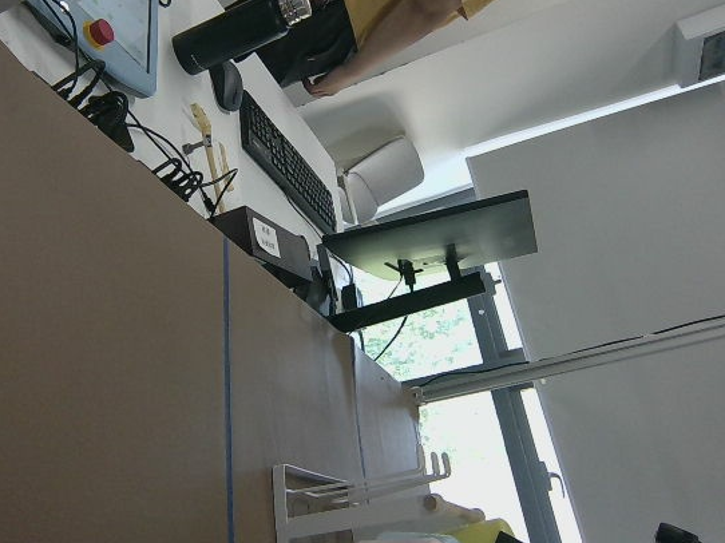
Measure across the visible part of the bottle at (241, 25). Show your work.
True span: about 7.1 cm
Edges: (233, 8), (253, 50)
Span in pixels = sqrt((253 - 233)^2 + (50 - 8)^2) = 47 px
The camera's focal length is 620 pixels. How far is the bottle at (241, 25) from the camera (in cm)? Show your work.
Depth = focal length * true span / span in pixels = 620 * 7.1 / 47 = 93.7 cm
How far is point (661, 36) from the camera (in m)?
2.23
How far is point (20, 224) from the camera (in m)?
0.45
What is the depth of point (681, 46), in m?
2.18
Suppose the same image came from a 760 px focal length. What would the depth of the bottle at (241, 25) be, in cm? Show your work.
Depth = focal length * true span / span in pixels = 760 * 7.1 / 47 = 114.8 cm
